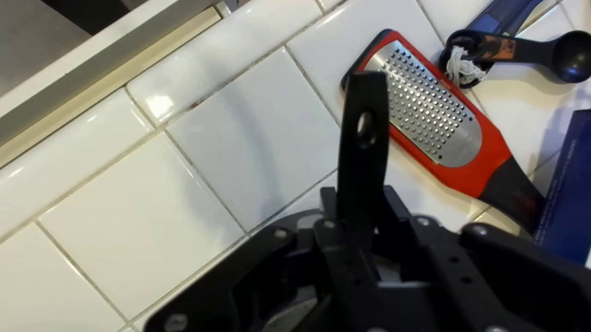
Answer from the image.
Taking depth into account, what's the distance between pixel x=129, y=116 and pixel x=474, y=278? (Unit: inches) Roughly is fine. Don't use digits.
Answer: nine inches
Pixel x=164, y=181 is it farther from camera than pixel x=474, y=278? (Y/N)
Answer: Y
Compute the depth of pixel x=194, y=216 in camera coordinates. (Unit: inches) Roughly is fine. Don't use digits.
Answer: ten inches
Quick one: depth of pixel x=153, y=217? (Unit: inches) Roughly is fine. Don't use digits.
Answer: ten inches
